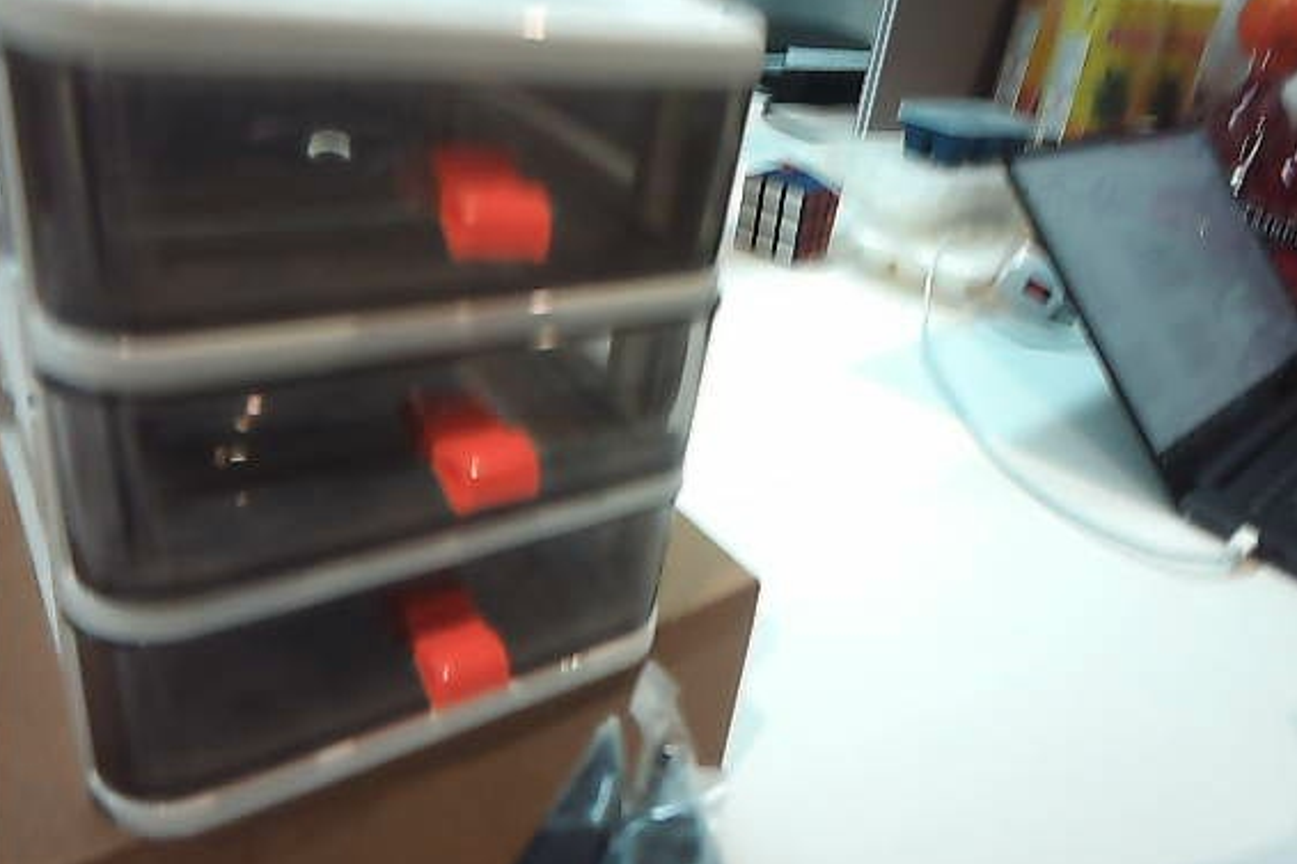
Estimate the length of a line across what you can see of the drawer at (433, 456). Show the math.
Physical size: about 12.6 cm
Edge pixels: (61, 495), (686, 430)
Size in pixels = sqrt((686 - 61)^2 + (495 - 430)^2) = 628 px
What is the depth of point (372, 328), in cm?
18.9
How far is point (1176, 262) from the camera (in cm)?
69.1
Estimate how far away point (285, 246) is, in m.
0.18
